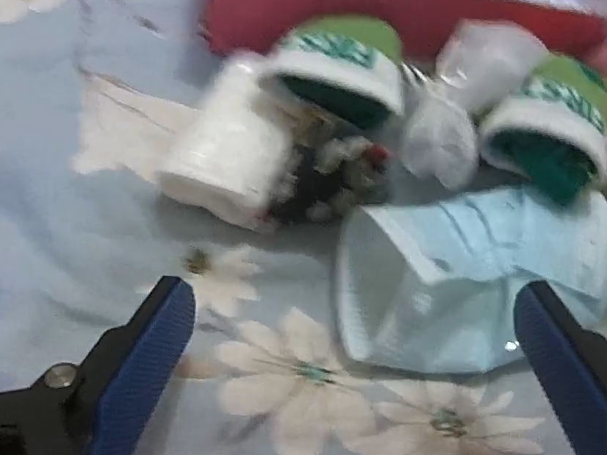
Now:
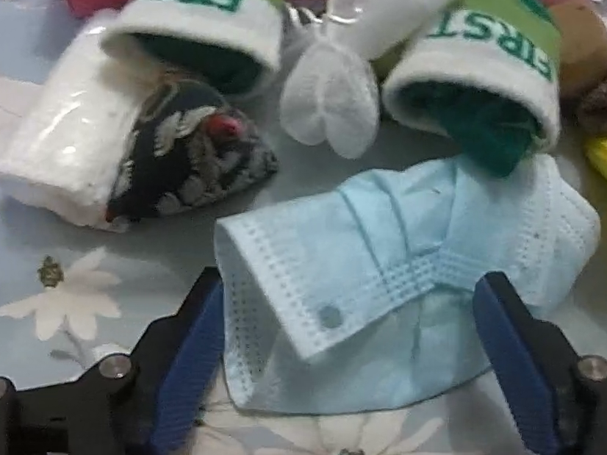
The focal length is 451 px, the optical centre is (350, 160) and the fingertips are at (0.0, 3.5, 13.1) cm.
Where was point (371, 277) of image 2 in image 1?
[470, 264]
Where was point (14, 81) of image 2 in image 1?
[160, 99]
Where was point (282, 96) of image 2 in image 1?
[406, 136]
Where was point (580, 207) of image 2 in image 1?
out of view
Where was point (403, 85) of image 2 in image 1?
[496, 132]
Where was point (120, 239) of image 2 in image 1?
[266, 238]
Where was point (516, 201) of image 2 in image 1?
[576, 218]
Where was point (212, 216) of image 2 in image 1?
[343, 225]
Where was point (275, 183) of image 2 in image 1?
[393, 199]
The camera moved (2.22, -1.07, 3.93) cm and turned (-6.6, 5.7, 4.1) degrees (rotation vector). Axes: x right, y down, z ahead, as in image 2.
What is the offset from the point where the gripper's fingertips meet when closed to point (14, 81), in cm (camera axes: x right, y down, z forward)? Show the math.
Same point in image 1: (160, 99)
Lens distortion: too large to triangulate
Estimated depth ≈ 13.1 cm
Right of the camera ≈ -12.4 cm
Down from the camera ≈ -2.9 cm
From the fingertips = (right, down, depth) - fingertips = (-12.4, -2.9, 13.1) - (0.0, 3.5, 13.1) = (-12.4, -6.4, 0.0) cm
Between the fingers? no
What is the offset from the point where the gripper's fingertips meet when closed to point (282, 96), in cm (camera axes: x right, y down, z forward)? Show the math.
Same point in image 1: (406, 136)
Lens distortion: small
Without the rotation = (406, 136) rotated by (6.6, -5.7, -4.1) degrees = (358, 81)
Parallax in x = 358 - 282 = 76 px
Pixels from centre = 358 - 350 = 8 px
Depth = (focal length * move right - pixels from centre * move ahead) / parallax = (451 * 2.22 - 8 * 3.93) / 76 = (1001.22 - 31.44) / 76 = 969.78 / 76 = 12.8 cm
Right of the camera = (x - centre x) * depth / focal length = (282 - 350) * 12.8 / 451 = -1.9 cm
Down from the camera = (y - centre y) * depth / focal length = (96 - 160) * 12.8 / 451 = -1.8 cm
From the fingertips = (right, down, depth) - fingertips = (-1.9, -1.8, 12.8) - (0.0, 3.5, 13.1) = (-1.9, -5.3, -0.3) cm
Between the fingers? no
